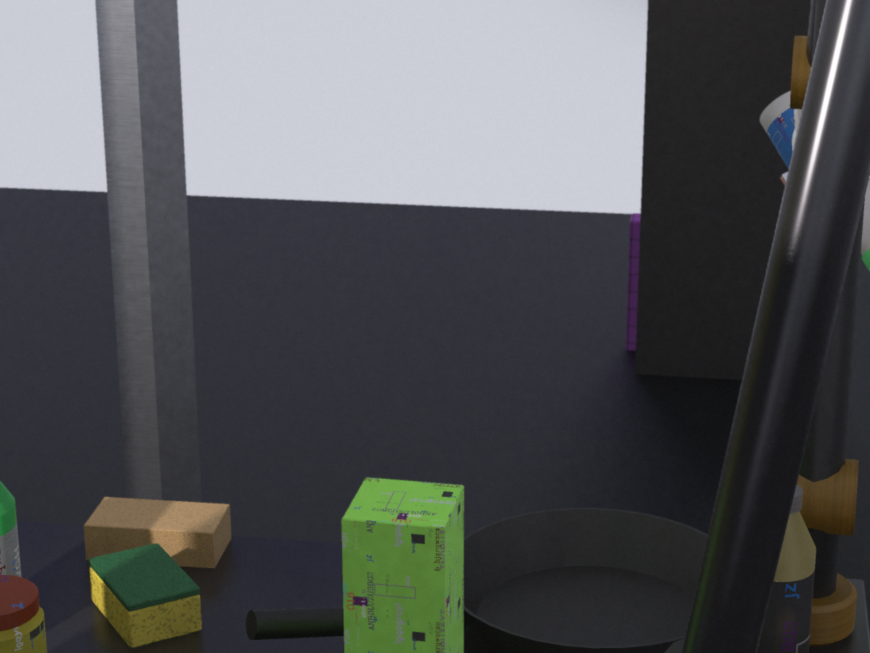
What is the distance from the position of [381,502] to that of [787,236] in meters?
0.340

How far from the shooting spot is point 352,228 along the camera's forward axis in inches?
226.54

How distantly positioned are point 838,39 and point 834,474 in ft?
1.615

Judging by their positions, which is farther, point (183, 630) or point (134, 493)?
point (134, 493)

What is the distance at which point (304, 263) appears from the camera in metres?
5.438

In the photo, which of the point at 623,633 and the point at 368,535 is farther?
the point at 623,633

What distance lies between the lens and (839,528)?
4.759ft

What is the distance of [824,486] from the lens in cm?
144.4

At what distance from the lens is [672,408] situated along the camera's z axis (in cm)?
439.6

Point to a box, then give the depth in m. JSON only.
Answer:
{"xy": [162, 526], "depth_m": 1.605}

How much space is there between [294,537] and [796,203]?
277.1 centimetres

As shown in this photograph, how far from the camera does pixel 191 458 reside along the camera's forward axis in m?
2.839

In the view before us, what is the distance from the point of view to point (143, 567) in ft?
4.996

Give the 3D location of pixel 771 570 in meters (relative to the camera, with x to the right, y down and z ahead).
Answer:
(0.204, 0.148, 1.152)

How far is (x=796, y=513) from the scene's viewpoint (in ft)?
4.550

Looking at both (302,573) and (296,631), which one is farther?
(302,573)

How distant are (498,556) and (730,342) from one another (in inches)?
119.07

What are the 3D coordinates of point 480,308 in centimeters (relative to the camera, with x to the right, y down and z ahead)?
(12.1, -4.7, 505.9)
